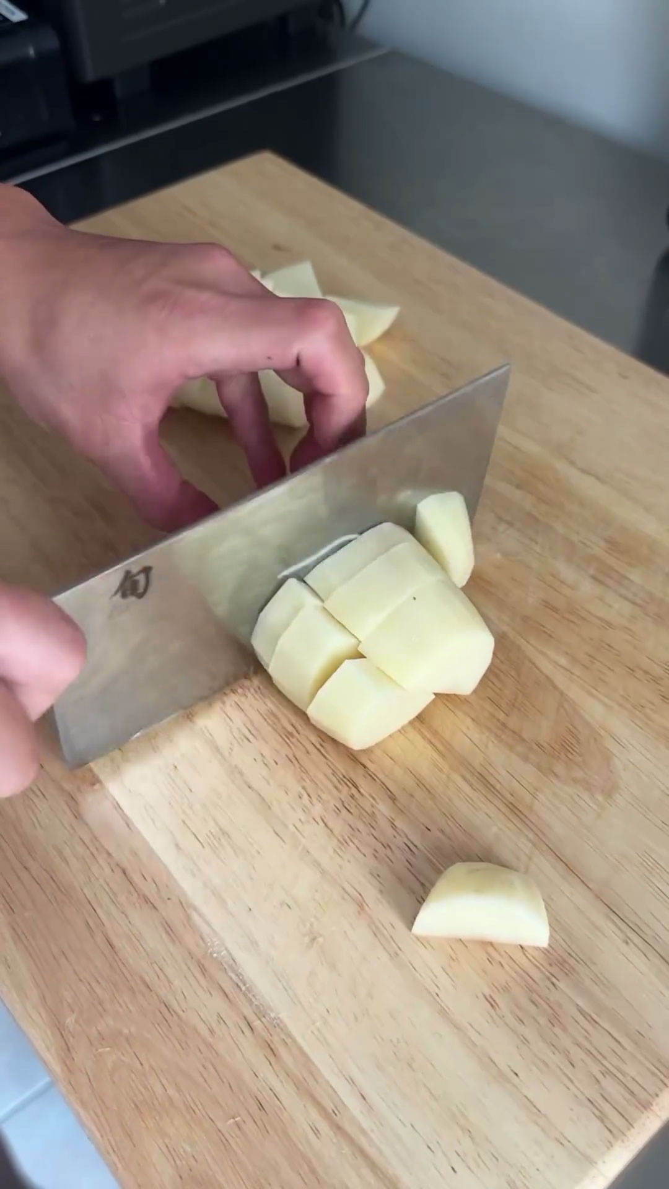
please estimate depth for the potato piece at x=485, y=907
I need it in centimeters. Roughly is fine. Return JSON.
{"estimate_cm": 46}
